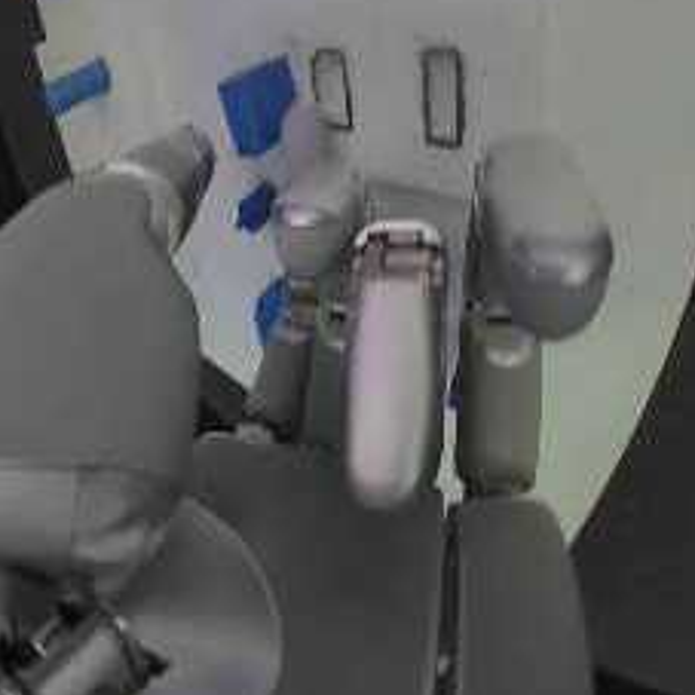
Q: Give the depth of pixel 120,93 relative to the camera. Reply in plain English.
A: The z-distance from the camera to pixel 120,93 is 18.9 cm.
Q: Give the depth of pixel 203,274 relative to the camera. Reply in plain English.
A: The z-distance from the camera to pixel 203,274 is 24.9 cm.
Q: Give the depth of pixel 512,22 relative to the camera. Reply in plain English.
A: The z-distance from the camera to pixel 512,22 is 8.7 cm.
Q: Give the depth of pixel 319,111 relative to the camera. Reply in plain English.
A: The z-distance from the camera to pixel 319,111 is 12.5 cm.
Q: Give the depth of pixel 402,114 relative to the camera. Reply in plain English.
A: The z-distance from the camera to pixel 402,114 is 11.4 cm.
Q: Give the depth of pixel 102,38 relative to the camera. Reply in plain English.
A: The z-distance from the camera to pixel 102,38 is 17.2 cm.
